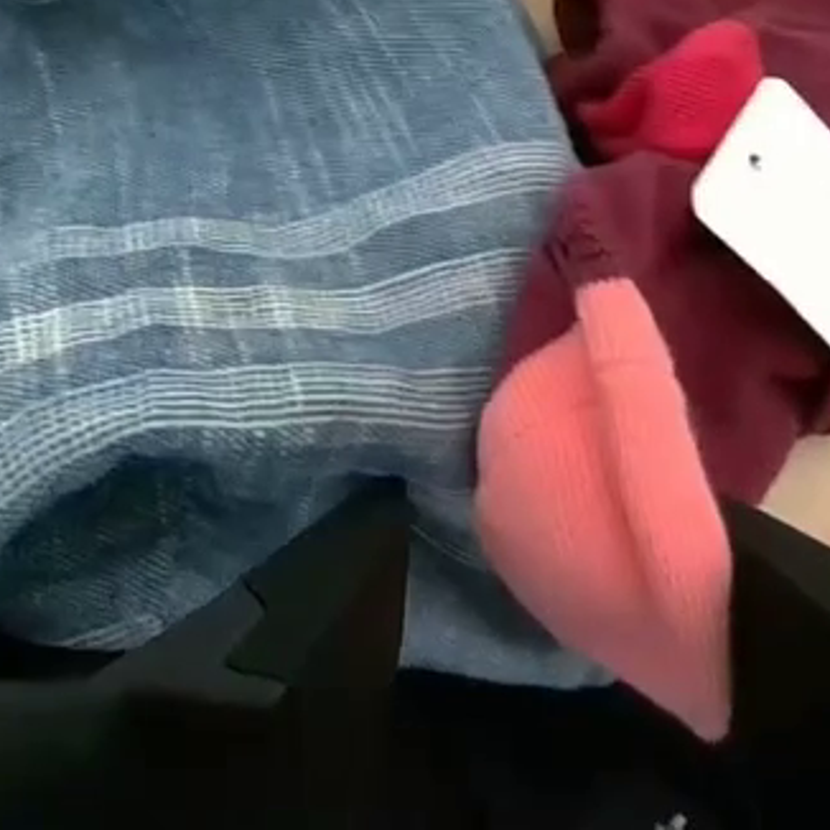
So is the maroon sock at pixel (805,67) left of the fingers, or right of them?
Right.
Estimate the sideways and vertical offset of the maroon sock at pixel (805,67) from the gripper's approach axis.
Right by 59 millimetres and up by 56 millimetres.
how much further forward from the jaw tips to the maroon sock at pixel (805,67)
89 millimetres.
